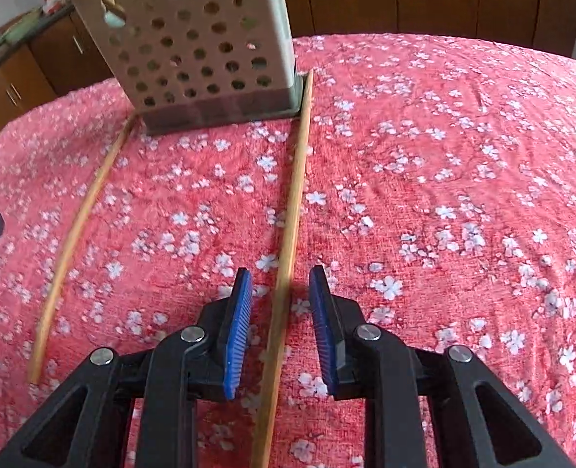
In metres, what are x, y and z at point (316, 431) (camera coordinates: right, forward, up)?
(0.011, 0.101, -0.078)

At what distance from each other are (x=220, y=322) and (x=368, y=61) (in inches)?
9.57

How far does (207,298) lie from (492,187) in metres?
0.16

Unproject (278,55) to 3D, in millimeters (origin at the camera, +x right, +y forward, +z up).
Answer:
(-5, 161, 108)

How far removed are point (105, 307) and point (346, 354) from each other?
0.439 feet

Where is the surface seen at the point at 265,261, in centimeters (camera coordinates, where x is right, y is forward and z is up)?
(-1.0, 14.5, -1.3)

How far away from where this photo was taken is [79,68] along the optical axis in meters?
1.16

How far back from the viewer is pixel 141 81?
17.6 cm

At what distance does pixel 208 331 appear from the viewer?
0.09 metres

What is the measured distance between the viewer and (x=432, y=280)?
0.409 feet

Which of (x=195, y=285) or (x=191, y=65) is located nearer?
(x=195, y=285)

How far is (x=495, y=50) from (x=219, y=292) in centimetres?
34.9

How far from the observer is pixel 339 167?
6.65 inches

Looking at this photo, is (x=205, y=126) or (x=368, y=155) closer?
(x=368, y=155)

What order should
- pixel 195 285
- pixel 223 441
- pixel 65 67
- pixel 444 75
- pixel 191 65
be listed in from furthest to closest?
1. pixel 65 67
2. pixel 444 75
3. pixel 191 65
4. pixel 195 285
5. pixel 223 441

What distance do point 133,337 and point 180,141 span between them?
0.472ft

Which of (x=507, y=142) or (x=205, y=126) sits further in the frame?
(x=205, y=126)

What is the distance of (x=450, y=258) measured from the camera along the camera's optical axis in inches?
5.05

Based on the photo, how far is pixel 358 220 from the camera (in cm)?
14.8

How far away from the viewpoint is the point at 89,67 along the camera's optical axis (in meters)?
1.16

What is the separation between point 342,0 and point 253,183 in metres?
1.24

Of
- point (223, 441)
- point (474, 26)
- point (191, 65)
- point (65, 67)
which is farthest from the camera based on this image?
point (65, 67)

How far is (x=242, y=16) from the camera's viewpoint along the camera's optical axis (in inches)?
5.38
